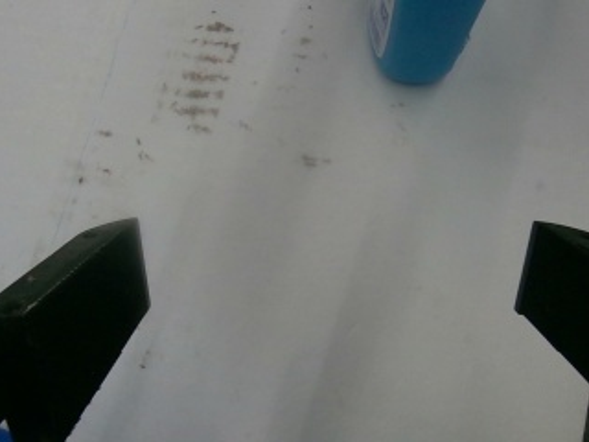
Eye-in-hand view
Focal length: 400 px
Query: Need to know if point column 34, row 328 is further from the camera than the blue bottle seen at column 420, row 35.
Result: No
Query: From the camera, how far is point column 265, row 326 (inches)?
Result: Roughly 8in
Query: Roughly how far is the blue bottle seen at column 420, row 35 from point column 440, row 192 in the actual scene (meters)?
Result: Roughly 0.08m
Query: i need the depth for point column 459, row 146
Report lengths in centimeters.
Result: Roughly 22cm
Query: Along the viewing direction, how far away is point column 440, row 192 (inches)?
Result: Roughly 8in
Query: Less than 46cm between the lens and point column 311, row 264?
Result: Yes
